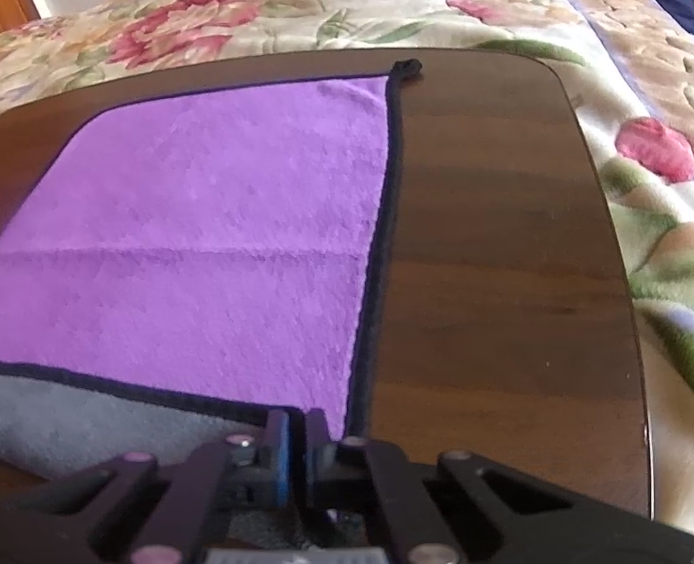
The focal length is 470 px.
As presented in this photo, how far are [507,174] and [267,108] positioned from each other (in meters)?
0.177

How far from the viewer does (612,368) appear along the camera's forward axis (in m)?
0.177

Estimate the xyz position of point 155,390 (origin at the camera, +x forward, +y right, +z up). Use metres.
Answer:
(0.180, -0.079, -0.045)

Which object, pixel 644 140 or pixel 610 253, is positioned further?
pixel 644 140

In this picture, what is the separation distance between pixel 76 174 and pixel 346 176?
213 mm

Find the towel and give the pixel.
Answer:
[198,223]

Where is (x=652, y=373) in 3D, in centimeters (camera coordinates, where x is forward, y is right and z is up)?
(17.6, 13.8, -3.8)

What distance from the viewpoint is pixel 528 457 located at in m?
0.160

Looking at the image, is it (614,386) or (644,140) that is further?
(644,140)

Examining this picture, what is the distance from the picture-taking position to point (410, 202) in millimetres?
249

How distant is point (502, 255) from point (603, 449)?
0.103 meters

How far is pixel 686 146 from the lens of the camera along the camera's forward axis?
11.02 inches

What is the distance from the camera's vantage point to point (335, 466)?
0.304 ft

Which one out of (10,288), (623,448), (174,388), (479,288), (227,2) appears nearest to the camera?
(623,448)

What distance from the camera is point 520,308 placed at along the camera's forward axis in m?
0.201

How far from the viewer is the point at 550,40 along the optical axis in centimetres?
38.0

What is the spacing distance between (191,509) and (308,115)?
0.290 meters

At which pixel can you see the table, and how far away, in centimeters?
(484, 274), 21.5 centimeters

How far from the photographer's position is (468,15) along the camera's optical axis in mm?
451
